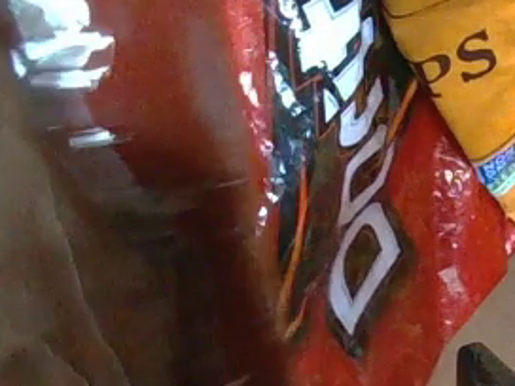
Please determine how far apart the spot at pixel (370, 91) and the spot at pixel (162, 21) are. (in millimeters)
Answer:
Approx. 47 mm.
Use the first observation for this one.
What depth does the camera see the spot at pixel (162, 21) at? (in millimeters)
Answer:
Approx. 108 mm.
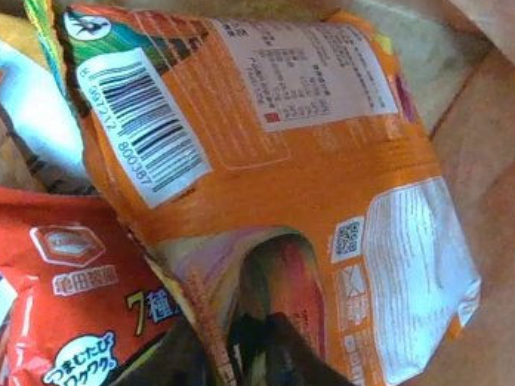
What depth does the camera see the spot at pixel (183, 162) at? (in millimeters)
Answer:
Approx. 133 mm.
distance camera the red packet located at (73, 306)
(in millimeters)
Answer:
Approx. 132 mm.
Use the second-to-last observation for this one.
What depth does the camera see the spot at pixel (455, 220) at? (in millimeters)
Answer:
Approx. 191 mm.
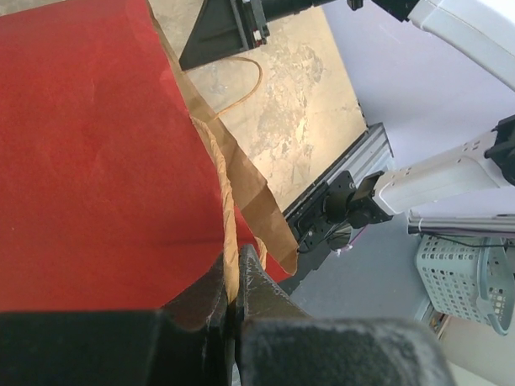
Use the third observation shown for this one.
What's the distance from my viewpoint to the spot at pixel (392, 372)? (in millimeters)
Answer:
Approx. 29 mm.
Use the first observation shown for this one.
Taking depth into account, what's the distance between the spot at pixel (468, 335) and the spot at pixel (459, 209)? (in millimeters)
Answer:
Approx. 40 mm.
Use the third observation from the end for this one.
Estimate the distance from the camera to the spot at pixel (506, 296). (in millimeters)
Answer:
Approx. 213 mm.
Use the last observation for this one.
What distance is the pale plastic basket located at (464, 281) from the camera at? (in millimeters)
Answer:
Approx. 796 mm.
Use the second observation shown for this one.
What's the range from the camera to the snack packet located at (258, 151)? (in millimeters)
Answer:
Approx. 147 mm.
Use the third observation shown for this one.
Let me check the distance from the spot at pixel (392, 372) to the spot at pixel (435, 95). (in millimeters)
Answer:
Approx. 804 mm.
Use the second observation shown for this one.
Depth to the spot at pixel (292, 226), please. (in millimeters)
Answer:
Approx. 148 mm.
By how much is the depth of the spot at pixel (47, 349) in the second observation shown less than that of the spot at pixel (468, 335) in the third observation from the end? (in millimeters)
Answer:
77 mm.
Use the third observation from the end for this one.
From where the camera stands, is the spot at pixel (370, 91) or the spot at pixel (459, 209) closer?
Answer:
The spot at pixel (370, 91).
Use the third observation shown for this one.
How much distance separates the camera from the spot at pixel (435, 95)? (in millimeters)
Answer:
Approx. 705 mm.
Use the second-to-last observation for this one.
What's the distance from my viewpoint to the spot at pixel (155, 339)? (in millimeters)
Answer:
Approx. 141 mm.
